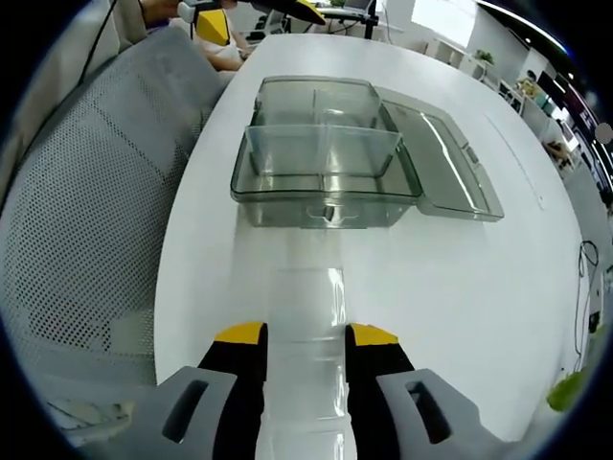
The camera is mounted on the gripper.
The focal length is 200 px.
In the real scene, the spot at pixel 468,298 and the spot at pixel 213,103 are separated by 41 cm, point to point.
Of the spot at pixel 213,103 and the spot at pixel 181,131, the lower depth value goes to the spot at pixel 181,131.
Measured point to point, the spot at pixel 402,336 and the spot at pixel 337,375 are 5 cm apart.
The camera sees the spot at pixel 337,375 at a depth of 11 cm.
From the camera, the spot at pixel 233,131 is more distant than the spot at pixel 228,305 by 7 cm.
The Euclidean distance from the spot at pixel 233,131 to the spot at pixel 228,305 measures 18 cm.
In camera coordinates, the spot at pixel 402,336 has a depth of 12 cm.
